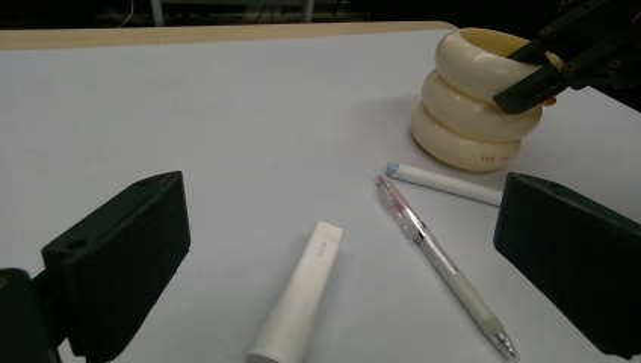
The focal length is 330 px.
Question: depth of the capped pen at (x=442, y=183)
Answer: ~0.272 m

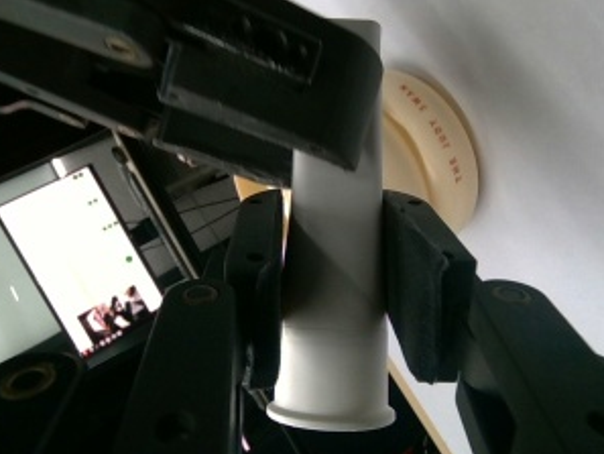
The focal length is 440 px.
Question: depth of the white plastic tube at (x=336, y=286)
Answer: ~0.085 m

